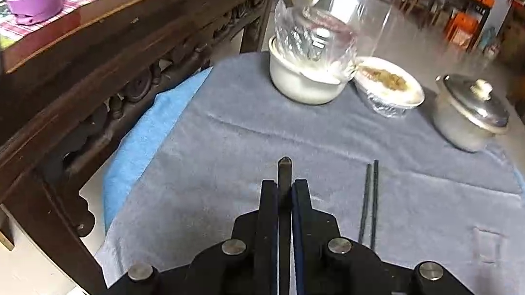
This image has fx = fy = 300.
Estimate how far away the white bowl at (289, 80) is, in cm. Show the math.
Physical span ≈ 14.0 cm
Edges: (270, 60), (333, 98)
Apparent span = √((333 - 270)² + (98 - 60)²) = 74 px
Depth = focal length × physical span / apparent span = 300 × 14.0 / 74 = 56.8 cm
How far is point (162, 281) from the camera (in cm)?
6.7
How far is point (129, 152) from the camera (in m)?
0.382
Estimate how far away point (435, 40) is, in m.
3.347
